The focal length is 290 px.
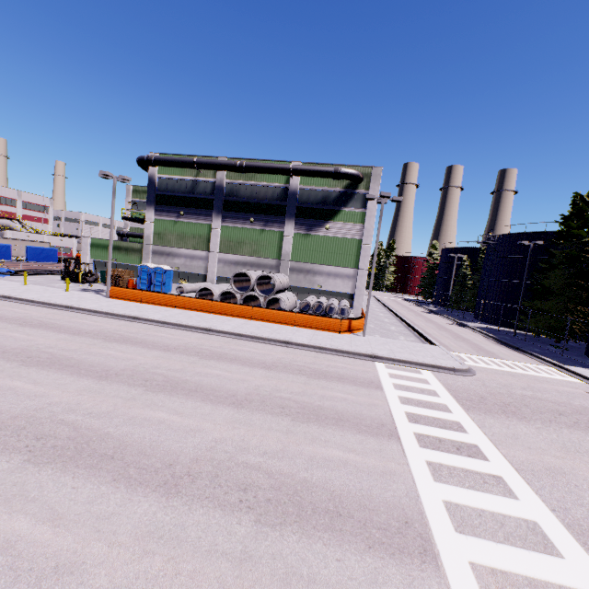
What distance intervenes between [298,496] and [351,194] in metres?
27.9

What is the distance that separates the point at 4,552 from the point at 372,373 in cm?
1282

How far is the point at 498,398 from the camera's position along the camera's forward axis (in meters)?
13.0

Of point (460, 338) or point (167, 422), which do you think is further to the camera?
point (460, 338)

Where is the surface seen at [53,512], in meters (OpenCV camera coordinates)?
(-4.13, 3.74, 5.06)

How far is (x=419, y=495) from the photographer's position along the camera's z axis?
6492 millimetres

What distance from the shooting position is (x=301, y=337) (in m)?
18.8

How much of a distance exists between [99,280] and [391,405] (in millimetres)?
36294

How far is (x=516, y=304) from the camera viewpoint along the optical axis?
37000 mm

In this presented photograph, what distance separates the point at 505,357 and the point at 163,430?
23.1 metres

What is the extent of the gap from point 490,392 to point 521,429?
352 cm

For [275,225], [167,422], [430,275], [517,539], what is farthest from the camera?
[430,275]

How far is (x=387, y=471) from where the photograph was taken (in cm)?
717

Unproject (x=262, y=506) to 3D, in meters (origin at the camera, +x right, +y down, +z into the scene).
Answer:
(-0.61, 4.10, 5.70)

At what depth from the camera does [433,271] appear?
2803 inches

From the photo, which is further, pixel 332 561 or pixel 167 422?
pixel 167 422

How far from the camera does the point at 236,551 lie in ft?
15.6

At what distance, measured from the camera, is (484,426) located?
10141mm

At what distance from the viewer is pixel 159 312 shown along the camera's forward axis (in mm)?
21188

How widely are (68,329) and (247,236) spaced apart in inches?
757

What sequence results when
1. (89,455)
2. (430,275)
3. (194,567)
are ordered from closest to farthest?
1. (194,567)
2. (89,455)
3. (430,275)

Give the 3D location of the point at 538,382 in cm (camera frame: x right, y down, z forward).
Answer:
(1337, 481, 1611)

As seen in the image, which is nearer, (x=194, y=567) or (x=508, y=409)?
(x=194, y=567)
